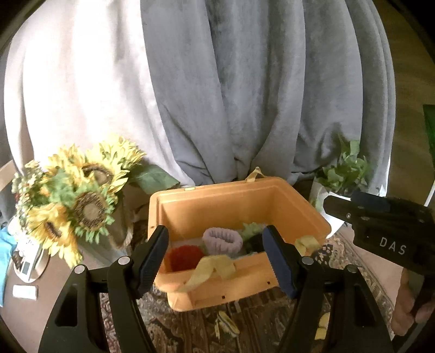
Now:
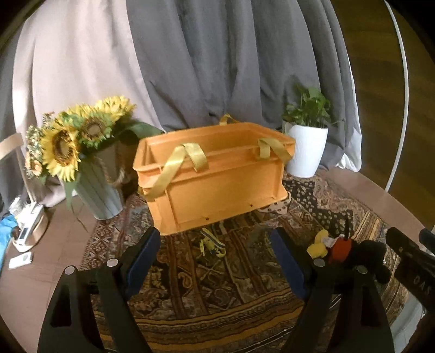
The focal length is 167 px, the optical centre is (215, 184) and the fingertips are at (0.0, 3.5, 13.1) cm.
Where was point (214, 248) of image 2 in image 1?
[229, 332]
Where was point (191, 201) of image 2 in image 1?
[209, 288]
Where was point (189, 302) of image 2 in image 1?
out of view
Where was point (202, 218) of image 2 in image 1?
[218, 296]
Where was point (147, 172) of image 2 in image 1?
[168, 283]
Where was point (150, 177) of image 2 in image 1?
[171, 286]
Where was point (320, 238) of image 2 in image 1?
[325, 323]
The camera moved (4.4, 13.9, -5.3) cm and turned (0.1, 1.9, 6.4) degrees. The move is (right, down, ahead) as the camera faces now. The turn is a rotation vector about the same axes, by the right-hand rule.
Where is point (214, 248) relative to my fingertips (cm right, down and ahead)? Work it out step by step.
Match in image 1: (229, 332)
Lens distortion: too large to triangulate
Estimated depth: about 24.7 cm
Right of the camera: about -0.1 cm
Down from the camera: about 10.0 cm
Offset = (right, down, depth) - fingertips = (-0.1, 10.0, 24.7) - (0.0, 3.5, 13.1) = (-0.1, 6.5, 11.6) cm
Is that point where the fingertips would close? no
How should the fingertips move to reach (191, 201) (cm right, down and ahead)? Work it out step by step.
Match in image 1: (209, 288)
Lens distortion: too large to triangulate
Estimated depth: about 28.2 cm
Right of the camera = (x - centre x) * depth / focal length = (191 - 215) * 28.2 / 167 = -4.1 cm
Down from the camera = (y - centre y) * depth / focal length = (201 - 184) * 28.2 / 167 = 2.9 cm
Offset = (right, down, depth) - fingertips = (-4.1, 2.9, 28.2) - (0.0, 3.5, 13.1) = (-4.1, -0.6, 15.1) cm
Is that point where the fingertips would close? no
